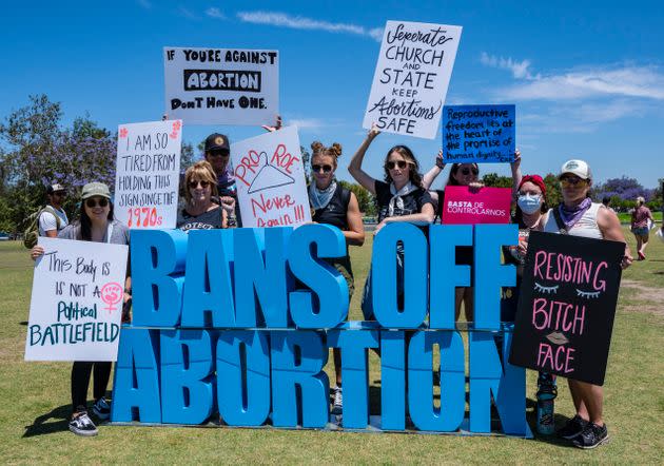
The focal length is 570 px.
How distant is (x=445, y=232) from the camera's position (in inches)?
178

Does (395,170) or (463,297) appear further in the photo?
(463,297)

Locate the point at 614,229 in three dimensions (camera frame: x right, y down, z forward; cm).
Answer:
(203, -3, 412)

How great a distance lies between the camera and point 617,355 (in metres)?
6.66

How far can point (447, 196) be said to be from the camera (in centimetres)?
487

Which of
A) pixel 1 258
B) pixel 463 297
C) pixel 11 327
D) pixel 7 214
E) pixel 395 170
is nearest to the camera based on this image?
pixel 395 170

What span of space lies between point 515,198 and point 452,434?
6.82 ft

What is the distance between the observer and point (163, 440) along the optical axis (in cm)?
446

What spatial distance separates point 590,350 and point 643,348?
3492 mm

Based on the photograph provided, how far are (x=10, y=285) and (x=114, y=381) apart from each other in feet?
38.6

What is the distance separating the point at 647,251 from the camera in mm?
22109

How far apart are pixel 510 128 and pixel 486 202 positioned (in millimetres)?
773

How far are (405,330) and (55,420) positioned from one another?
3092mm

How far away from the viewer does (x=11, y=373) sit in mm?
6266

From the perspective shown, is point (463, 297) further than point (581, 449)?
Yes

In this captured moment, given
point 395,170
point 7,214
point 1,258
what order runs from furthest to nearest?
point 7,214, point 1,258, point 395,170

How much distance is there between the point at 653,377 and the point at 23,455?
5.72 meters

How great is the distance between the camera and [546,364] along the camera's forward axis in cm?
422

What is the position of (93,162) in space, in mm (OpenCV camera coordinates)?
(-12844, -3771, 30812)

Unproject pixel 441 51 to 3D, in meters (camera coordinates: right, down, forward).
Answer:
(0.98, -1.64, 5.16)

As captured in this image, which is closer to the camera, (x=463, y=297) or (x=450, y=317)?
(x=450, y=317)

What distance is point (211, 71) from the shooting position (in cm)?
535

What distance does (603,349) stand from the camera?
4.05 metres
